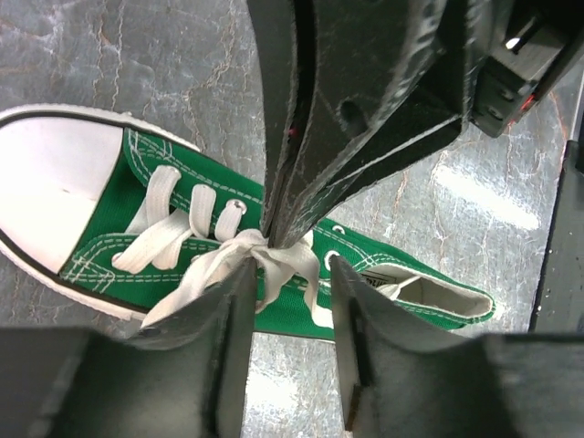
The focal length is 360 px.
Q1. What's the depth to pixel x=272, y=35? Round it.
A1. 8 centimeters

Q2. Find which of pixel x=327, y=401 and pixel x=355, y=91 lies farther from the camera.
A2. pixel x=327, y=401

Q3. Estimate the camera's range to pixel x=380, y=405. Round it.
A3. 6 centimeters

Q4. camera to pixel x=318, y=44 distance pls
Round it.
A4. 7 centimeters

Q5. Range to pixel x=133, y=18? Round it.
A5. 20 centimeters

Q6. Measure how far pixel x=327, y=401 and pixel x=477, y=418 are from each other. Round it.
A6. 22 centimeters

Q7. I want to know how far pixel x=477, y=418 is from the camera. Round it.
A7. 4 centimeters

